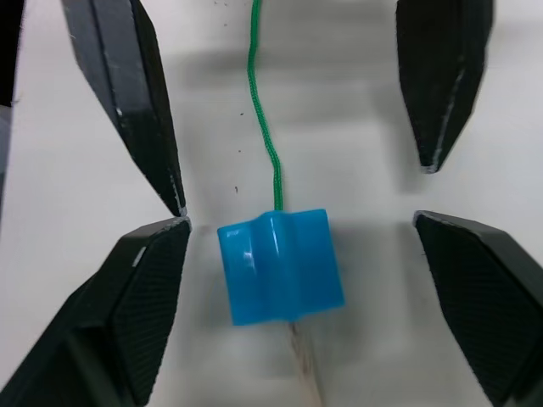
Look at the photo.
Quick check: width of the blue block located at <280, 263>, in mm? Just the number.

33

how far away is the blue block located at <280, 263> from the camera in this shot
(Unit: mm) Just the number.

92

